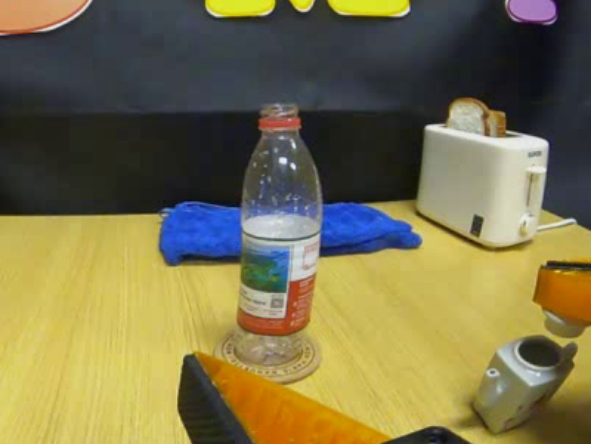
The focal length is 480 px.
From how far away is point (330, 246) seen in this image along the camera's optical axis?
57.3 centimetres

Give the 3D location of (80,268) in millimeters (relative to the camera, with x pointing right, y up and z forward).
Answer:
(-230, -61, 475)

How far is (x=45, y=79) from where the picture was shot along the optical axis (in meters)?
0.584

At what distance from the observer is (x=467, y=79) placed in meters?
0.726

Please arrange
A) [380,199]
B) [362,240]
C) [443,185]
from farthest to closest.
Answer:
[380,199]
[443,185]
[362,240]

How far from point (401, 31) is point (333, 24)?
11.3 cm

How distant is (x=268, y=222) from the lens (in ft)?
1.063

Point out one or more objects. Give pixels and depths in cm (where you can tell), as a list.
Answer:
- water bottle (279, 240)
- teapot (520, 378)
- round coaster (272, 360): 35.2 cm
- wooden table (71, 296): 41.2 cm

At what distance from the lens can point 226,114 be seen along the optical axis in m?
0.649

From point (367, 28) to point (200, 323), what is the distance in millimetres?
526

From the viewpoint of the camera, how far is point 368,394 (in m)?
0.323

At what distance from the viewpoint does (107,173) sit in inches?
25.72

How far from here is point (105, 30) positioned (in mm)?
591

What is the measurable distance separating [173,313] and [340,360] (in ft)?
0.519

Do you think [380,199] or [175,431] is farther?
[380,199]

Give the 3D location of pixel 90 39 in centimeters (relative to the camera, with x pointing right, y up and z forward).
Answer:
(-27.8, 30.4, 59.0)

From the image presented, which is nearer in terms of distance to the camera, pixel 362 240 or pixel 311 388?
pixel 311 388

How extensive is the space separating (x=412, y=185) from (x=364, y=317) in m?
0.396
